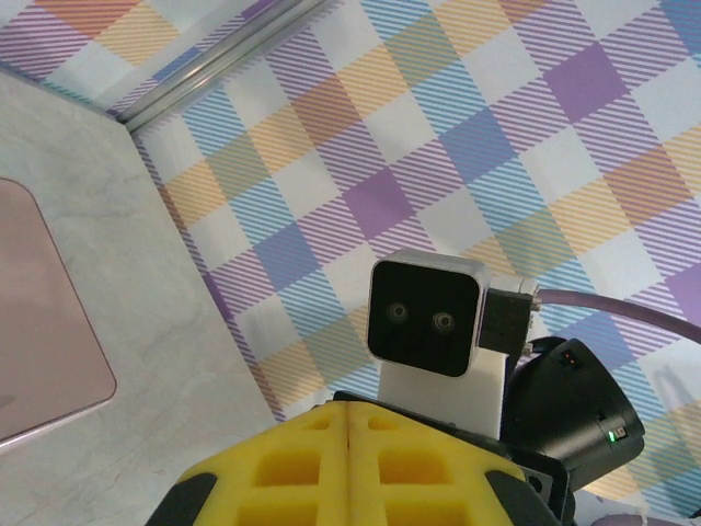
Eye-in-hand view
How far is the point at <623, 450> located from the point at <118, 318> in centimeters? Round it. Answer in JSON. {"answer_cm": 46}
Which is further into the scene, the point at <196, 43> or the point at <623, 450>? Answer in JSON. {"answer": "point at <196, 43>"}
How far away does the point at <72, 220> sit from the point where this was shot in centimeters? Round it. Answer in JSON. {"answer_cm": 48}
